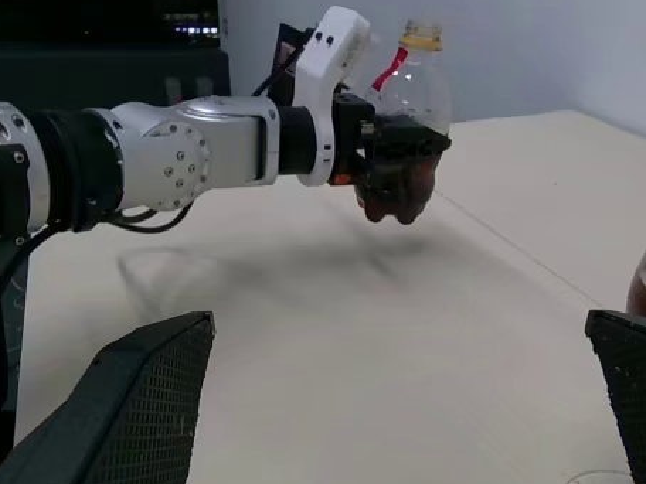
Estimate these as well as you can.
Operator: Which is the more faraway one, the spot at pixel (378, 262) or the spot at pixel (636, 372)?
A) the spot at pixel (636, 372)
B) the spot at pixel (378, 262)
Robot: B
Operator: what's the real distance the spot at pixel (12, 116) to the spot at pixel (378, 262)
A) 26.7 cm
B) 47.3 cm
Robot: A
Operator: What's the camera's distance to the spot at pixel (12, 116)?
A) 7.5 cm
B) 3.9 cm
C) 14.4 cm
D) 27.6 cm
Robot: D
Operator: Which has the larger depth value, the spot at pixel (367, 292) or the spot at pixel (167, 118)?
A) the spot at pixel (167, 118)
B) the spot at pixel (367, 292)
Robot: B
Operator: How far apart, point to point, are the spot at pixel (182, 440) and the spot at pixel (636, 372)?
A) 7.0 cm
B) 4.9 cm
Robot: A
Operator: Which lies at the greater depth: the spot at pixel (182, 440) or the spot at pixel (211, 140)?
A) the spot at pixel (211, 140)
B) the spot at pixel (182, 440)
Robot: A
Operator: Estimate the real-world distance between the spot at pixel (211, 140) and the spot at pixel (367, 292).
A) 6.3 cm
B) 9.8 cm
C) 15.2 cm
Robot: C
